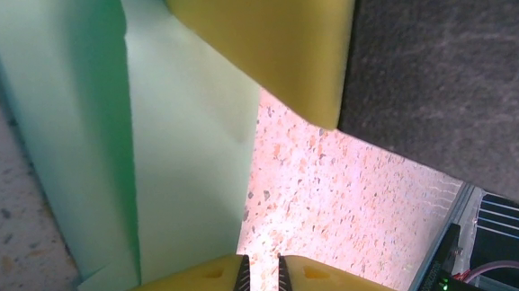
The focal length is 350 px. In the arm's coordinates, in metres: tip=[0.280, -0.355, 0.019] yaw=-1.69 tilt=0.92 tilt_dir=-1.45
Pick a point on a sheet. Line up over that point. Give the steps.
Sheet: at (60, 63)
Spot straight below the gripper: (234, 257)
Error right in the image: about -0.039 m
Error up in the image: about 0.056 m
Image right, in the arm's axes = (cos(yaw), sin(yaw)) = (cos(-1.69), sin(-1.69)) = (-0.119, -0.993)
Image up, in the arm's axes = (-sin(yaw), cos(yaw)) = (0.993, -0.119)
Move = error right * image right + error up * image up = -0.039 * (-0.119, -0.993) + 0.056 * (0.993, -0.119) = (0.060, 0.032) m
New position = tip + move = (0.280, -0.355) + (0.060, 0.032) = (0.340, -0.323) m
Distance to move = sqrt(0.060^2 + 0.032^2) = 0.068 m
Lined up before moving (within 0.02 m)? 0.068 >= 0.02, so no
